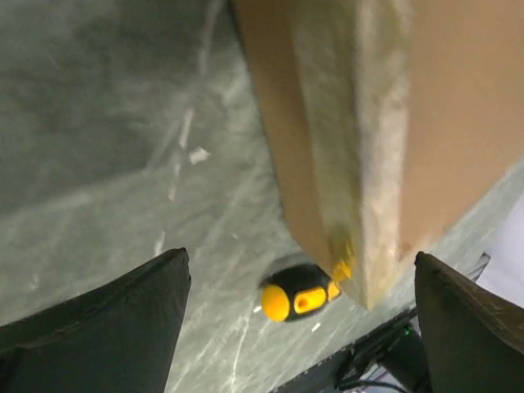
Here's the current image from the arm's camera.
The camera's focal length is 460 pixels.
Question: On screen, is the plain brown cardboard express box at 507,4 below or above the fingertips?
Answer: above

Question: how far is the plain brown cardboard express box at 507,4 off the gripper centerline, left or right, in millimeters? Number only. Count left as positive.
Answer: -73

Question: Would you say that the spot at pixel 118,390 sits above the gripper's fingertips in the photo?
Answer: no

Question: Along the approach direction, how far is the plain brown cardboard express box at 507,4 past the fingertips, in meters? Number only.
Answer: 0.078

